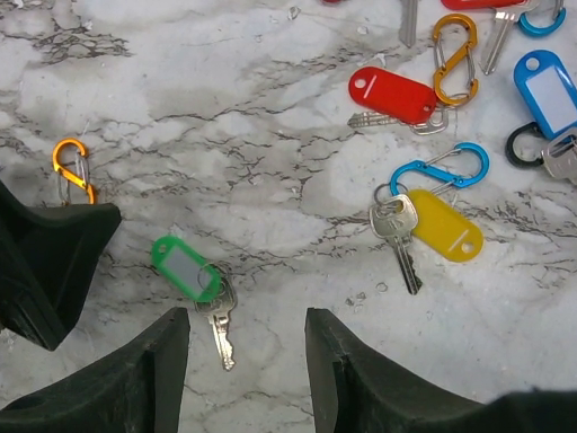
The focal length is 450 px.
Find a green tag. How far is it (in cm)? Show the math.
Location: (176, 259)
Edges: (155, 242), (215, 294)
Size in pixels = √((215 - 155)² + (294 - 242)²) = 79 px
True size ≈ 4.9 cm
Depth = focal length · true size / size in pixels = 450 · 4.9 / 79 = 27.9 cm
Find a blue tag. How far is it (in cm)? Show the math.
Location: (547, 87)
Edges: (527, 53), (569, 128)
Size in pixels = √((569 - 527)² + (128 - 53)²) = 86 px
True size ≈ 4.3 cm
Depth = focal length · true size / size in pixels = 450 · 4.3 / 86 = 22.5 cm
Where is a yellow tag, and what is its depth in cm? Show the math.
Location: (443, 228)
Edges: (416, 209), (477, 253)
Size in pixels = √((477 - 416)² + (253 - 209)²) = 75 px
True size ≈ 3.9 cm
Depth = focal length · true size / size in pixels = 450 · 3.9 / 75 = 23.4 cm
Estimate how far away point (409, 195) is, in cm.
23.1
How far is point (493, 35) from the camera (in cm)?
23.3
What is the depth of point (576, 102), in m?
0.217
